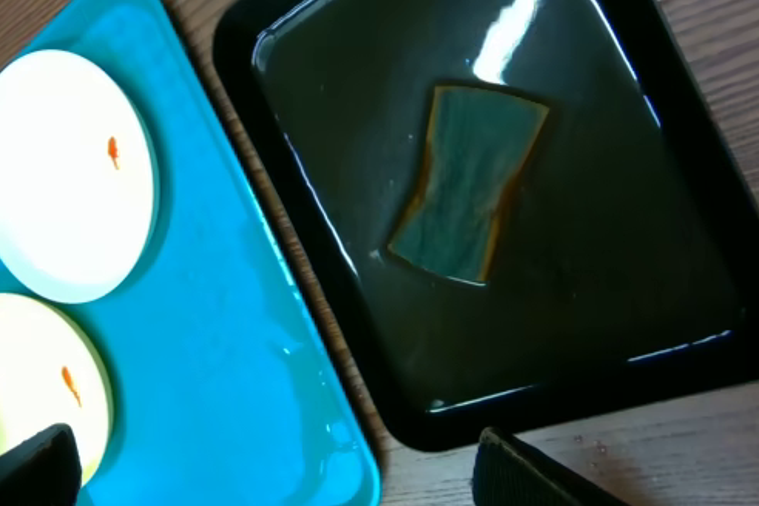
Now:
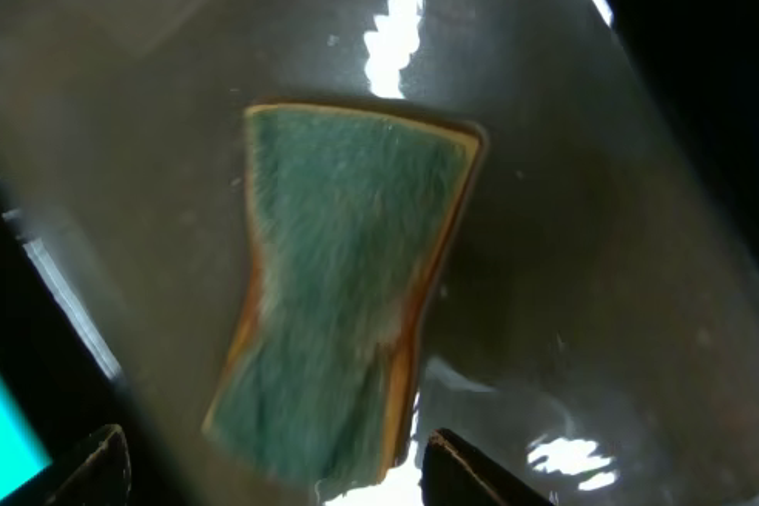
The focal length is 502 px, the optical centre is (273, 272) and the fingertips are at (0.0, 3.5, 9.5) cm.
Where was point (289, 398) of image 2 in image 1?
[439, 231]
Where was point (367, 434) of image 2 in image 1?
[476, 252]
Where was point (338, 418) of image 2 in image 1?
[463, 242]
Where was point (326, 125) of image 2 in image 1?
[475, 98]
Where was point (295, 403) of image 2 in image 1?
[442, 232]
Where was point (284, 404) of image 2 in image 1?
[436, 234]
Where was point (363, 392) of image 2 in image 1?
[476, 230]
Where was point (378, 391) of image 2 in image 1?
[484, 231]
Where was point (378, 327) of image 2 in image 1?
[487, 199]
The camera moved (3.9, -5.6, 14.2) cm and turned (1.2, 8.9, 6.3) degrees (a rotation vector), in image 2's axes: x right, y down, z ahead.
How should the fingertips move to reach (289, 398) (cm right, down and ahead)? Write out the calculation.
Same point in image 1: (439, 231)
Lens distortion: small
With the camera's turn undone = (439, 231) rotated by (-1.2, -8.9, -6.3) degrees = (351, 230)
Disparity in y = 230 - 398 = -168 px
Pixels from centre = 230 - 272 = -42 px
Depth = (focal length * move down - pixels from centre * move ahead) / disparity = (502 * (-5.6) - (-42) * 14.2) / (-168) = (-2811.2 - (-596.4)) / (-168) = -2214.8 / (-168) = 13.2 cm
Right of the camera = (x - centre x) * depth / focal length = (289 - 273) * 13.2 / 502 = 0.4 cm
Down from the camera = (y - centre y) * depth / focal length = (398 - 272) * 13.2 / 502 = 3.3 cm
Offset = (right, down, depth) - fingertips = (0.4, 3.3, 13.2) - (0.0, 3.5, 9.5) = (0.4, -0.2, 3.7) cm
Would the fingertips close on that exact spot? no
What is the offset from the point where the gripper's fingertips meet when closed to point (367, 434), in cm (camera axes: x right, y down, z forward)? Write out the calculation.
Same point in image 1: (476, 252)
Lens distortion: small
With the camera's turn undone = (476, 252) rotated by (-1.2, -8.9, -6.3) degrees = (387, 246)
Disparity in y = 246 - 434 = -188 px
Pixels from centre = 246 - 272 = -26 px
Depth = (focal length * move down - pixels from centre * move ahead) / disparity = (502 * (-5.6) - (-26) * 14.2) / (-188) = (-2811.2 - (-369.2)) / (-188) = -2442 / (-188) = 13.0 cm
Right of the camera = (x - centre x) * depth / focal length = (367 - 273) * 13.0 / 502 = 2.4 cm
Down from the camera = (y - centre y) * depth / focal length = (434 - 272) * 13.0 / 502 = 4.2 cm
Offset = (right, down, depth) - fingertips = (2.4, 4.2, 13.0) - (0.0, 3.5, 9.5) = (2.4, 0.7, 3.5) cm
Would the fingertips close on that exact spot? no
